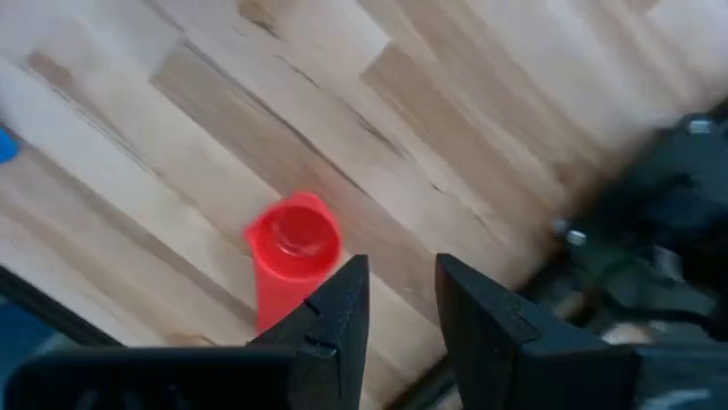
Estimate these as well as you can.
estimated 3D distance, the pink cup at pixel (294,242) to the point at (463,51) = 0.18 metres
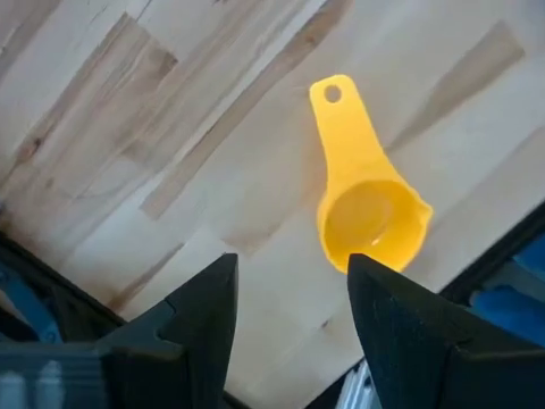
estimated 3D distance, the yellow measuring cup at pixel (367,218) to the point at (444,123) = 0.09 metres
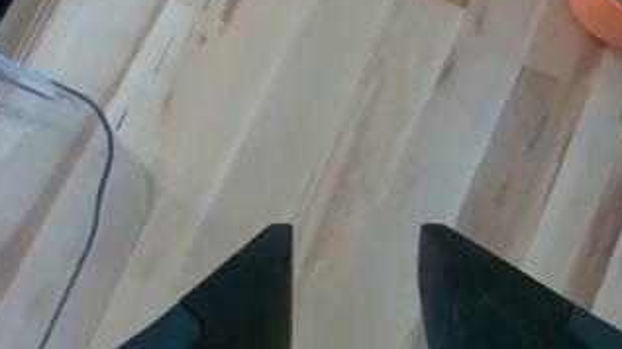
estimated 3D distance, the point at (14,318) to the point at (440,322) = 0.35 metres
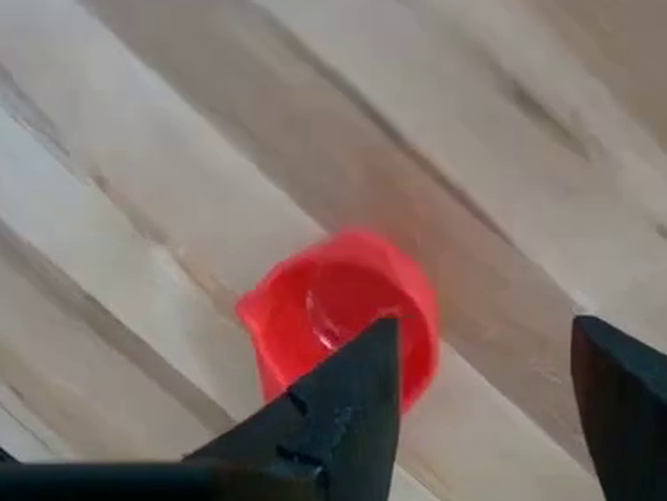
estimated 3D distance, the point at (619,353) to the pink cup at pixel (331,305) = 0.13 metres
